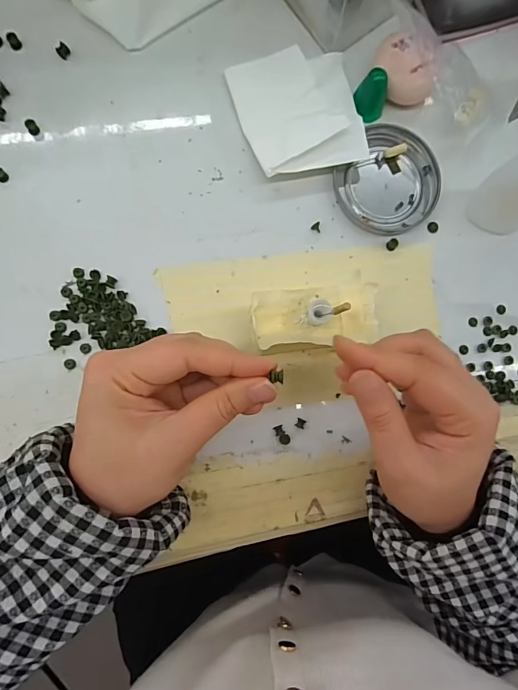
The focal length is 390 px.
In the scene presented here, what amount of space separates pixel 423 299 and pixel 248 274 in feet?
0.43

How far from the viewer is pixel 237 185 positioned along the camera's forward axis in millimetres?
308

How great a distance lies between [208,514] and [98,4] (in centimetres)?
35.3

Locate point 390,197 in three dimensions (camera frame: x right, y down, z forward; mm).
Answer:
(102, -106, 312)

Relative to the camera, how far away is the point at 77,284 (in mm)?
287

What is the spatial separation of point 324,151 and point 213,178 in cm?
8.1

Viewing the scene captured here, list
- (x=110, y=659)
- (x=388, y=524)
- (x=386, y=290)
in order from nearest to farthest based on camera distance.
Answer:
(x=388, y=524)
(x=386, y=290)
(x=110, y=659)

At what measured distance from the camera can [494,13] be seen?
13.48 inches

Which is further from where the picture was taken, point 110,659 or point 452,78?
point 110,659

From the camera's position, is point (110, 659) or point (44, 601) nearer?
point (44, 601)

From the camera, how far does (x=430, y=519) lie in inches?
7.93

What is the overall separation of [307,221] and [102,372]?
0.625 feet

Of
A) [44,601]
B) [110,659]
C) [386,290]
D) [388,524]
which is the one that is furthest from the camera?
[110,659]

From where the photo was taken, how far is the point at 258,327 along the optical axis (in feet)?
0.83

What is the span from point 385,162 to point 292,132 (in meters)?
0.07

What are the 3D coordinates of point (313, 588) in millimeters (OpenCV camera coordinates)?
(50, 219, 316)

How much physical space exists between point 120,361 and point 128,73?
0.783ft

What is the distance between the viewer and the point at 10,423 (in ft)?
0.88

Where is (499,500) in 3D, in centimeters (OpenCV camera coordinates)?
(13.4, 8.8, 19.8)

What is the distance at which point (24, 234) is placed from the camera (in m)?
0.29

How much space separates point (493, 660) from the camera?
0.787ft

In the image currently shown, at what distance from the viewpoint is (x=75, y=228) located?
0.967ft

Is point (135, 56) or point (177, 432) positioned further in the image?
point (135, 56)
